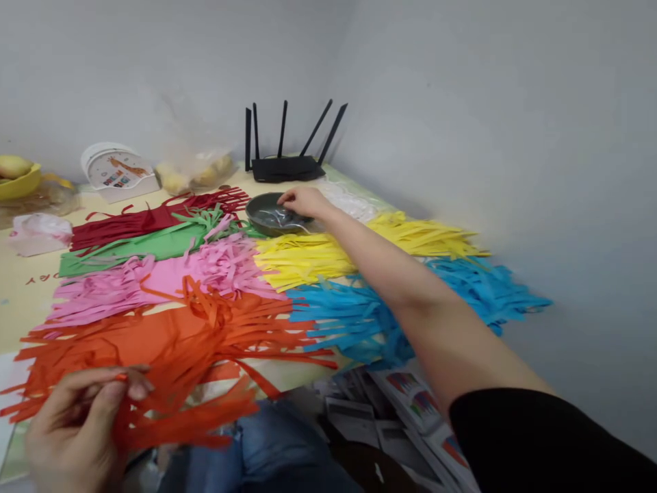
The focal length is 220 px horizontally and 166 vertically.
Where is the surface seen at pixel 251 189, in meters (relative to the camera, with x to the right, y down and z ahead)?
(-0.211, -0.226, 0.621)

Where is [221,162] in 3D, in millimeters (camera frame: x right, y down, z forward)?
(-282, -325, 567)

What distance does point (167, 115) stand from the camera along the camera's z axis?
428 mm

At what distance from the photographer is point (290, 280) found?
0.42 metres

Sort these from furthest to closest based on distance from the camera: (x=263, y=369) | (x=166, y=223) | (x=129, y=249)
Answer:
(x=166, y=223) → (x=129, y=249) → (x=263, y=369)

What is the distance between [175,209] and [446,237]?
63.7 cm

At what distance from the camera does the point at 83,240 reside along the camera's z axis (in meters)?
0.33

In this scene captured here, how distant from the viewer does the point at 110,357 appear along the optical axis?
0.732 ft

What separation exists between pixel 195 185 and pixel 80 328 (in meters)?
0.50

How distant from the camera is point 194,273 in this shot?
37.1 cm

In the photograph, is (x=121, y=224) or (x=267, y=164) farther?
(x=267, y=164)

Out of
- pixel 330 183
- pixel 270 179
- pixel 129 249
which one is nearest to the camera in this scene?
pixel 129 249

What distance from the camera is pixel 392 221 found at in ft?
2.02

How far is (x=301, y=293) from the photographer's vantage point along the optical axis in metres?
0.42

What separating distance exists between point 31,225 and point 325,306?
66.1 centimetres

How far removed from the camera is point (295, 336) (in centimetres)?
36.2

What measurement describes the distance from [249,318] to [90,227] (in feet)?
1.56

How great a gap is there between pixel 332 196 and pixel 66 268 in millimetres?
673

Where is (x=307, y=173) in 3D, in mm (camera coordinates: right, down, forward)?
(-59, -286, 687)

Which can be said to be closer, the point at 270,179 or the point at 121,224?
the point at 121,224

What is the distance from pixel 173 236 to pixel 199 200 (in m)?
0.16

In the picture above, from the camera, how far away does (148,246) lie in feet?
1.24

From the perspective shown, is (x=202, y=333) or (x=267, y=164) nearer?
(x=202, y=333)
